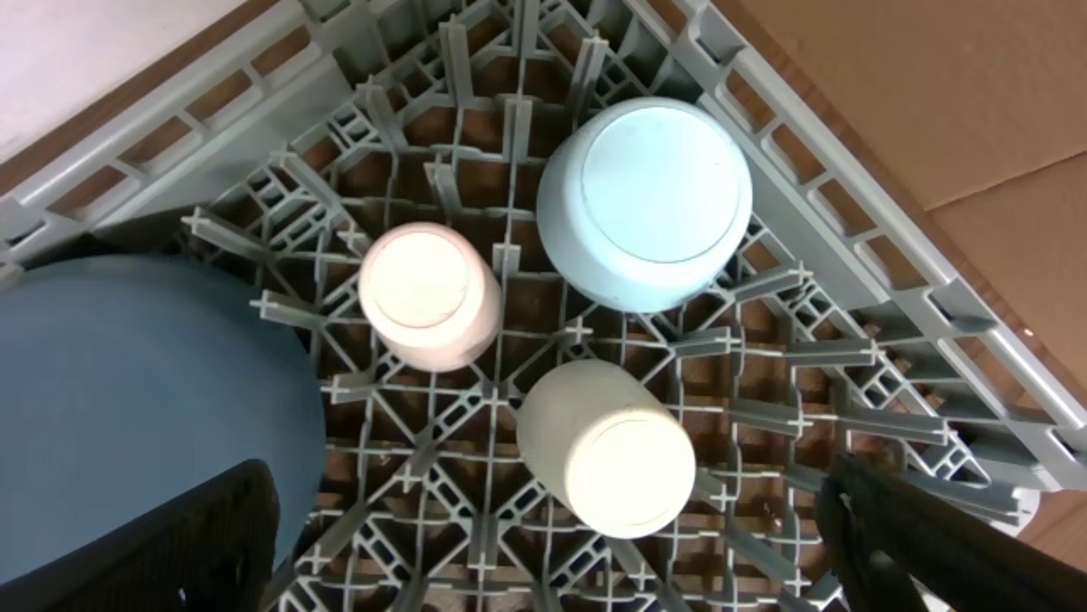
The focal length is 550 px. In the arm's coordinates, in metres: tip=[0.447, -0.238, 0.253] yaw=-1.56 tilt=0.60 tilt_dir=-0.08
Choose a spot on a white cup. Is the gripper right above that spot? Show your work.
White cup: at (605, 447)
Going straight down, the gripper lands at: (514, 430)
Offset right in the image: about 0.035 m
Offset up in the image: about -0.001 m
Image right, in the arm's axes = (cos(yaw), sin(yaw)) = (cos(-1.56), sin(-1.56)) = (0.011, -1.000)
Image up, in the arm's axes = (-sin(yaw), cos(yaw)) = (1.000, 0.011)
Move = offset right * image right + offset up * image up = 0.035 * (0.011, -1.000) + (-0.001) * (1.000, 0.011) = (-0.001, -0.035) m
Target = tip + move = (0.447, -0.238) + (-0.001, -0.035) = (0.446, -0.273) m
Length of the move = sqrt((-0.001)^2 + (-0.035)^2) = 0.035 m
Lined up (within 0.02 m)? 0.035 >= 0.02, so no
